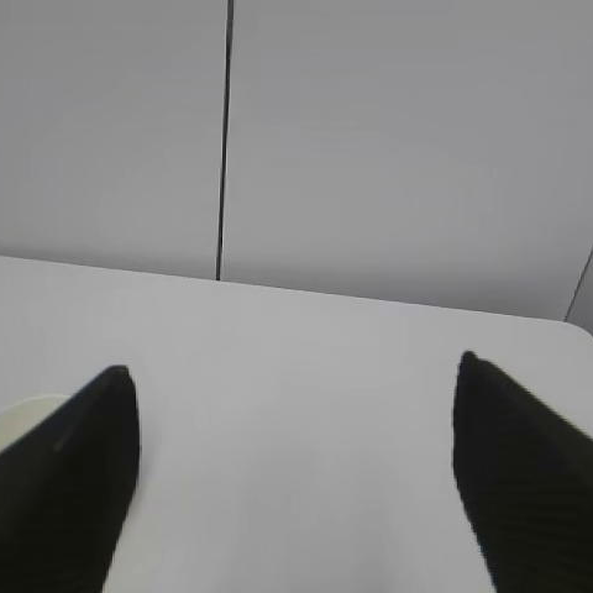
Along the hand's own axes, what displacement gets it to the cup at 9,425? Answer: 0.148 m to the left, then 0.132 m down, then 0.164 m forward
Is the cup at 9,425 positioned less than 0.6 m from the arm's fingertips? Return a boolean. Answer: true
